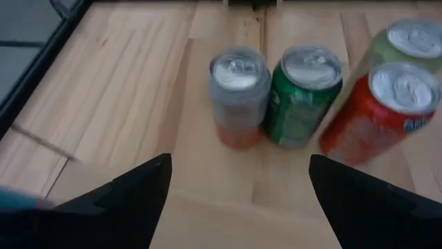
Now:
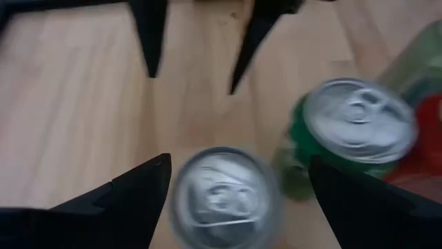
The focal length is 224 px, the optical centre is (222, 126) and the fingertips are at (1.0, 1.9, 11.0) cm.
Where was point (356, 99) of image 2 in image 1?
[310, 57]
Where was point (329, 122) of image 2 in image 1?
[294, 69]
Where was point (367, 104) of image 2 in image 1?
[317, 59]
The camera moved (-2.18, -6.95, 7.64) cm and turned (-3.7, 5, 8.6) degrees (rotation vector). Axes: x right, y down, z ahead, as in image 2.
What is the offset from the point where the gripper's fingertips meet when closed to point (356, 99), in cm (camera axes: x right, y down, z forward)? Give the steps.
Match in image 1: (310, 57)
Lens distortion: small
Corrected for the turn = (310, 57) rotated by (3.7, -5, -8.6) degrees = (278, 32)
Disparity in x = 278 − 356 = -78 px
Pixels from centre = 278 − 222 = 56 px
Depth = (focal length × move right − pixels from centre × move ahead) / disparity = (224 × (-2.18) − 56 × 7.64) / (-78) = (-488.32 − 427.84) / (-78) = -916.16 / (-78) = 11.7 cm
Right of the camera = (x − centre x) × depth / focal length = (356 − 222) × 11.7 / 224 = 7.0 cm
Down from the camera = (y − centre y) × depth / focal length = (99 − 126) × 11.7 / 224 = -1.4 cm
Offset = (right, down, depth) − fingertips = (7.0, -1.4, 11.7) − (1.0, 1.9, 11.0) = (6.0, -3.3, 0.7) cm
Between the fingers? no
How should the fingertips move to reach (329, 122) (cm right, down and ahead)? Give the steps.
Match in image 1: (294, 69)
Lens distortion: small
Corrected for the turn = (294, 69) rotated by (3.7, -5, -8.6) degrees = (264, 46)
Disparity in y = 46 − 122 = -76 px
Pixels from centre = 46 − 126 = -80 px
Depth = (focal length × move down − pixels from centre × move ahead) / disparity = (224 × (-6.95) − (-80) × 7.64) / (-76) = (-1556.8 − (-611.2)) / (-76) = -945.6 / (-76) = 12.4 cm
Right of the camera = (x − centre x) × depth / focal length = (329 − 222) × 12.4 / 224 = 5.9 cm
Down from the camera = (y − centre y) × depth / focal length = (122 − 126) × 12.4 / 224 = -0.2 cm
Offset = (right, down, depth) − fingertips = (5.9, -0.2, 12.4) − (1.0, 1.9, 11.0) = (4.9, -2.1, 1.4) cm
Between the fingers? no
